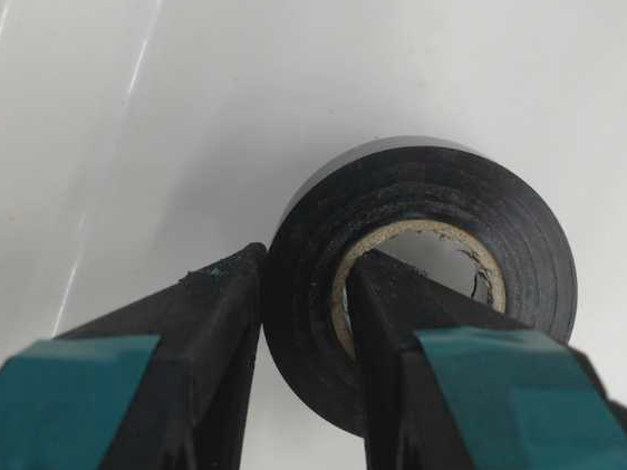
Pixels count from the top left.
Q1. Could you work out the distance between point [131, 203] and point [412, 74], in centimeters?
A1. about 8.0 centimeters

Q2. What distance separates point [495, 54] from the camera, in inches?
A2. about 7.1 inches

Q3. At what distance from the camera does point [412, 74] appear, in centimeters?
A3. about 18.0 centimeters

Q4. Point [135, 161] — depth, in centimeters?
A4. about 18.5 centimeters

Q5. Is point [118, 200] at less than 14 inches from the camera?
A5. yes

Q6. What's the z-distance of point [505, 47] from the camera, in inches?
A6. about 7.0 inches

